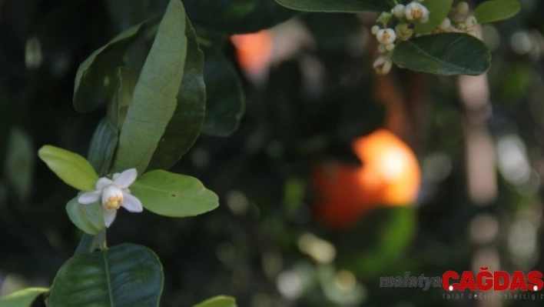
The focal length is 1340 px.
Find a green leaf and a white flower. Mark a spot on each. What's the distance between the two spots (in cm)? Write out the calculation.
Green leaf: at (184, 109), depth: about 64.4 cm
White flower: at (114, 195), depth: about 61.1 cm
Difference across the image: about 5.0 cm
Depth difference = 64.4 - 61.1 = 3.3 cm
Total distance = sqrt(difference across the image^2 + depth difference^2) = sqrt(5.0^2 + 3.3^2) = 6.0 cm
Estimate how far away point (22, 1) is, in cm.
90.5
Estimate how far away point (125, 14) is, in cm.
74.7
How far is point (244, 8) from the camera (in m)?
0.753
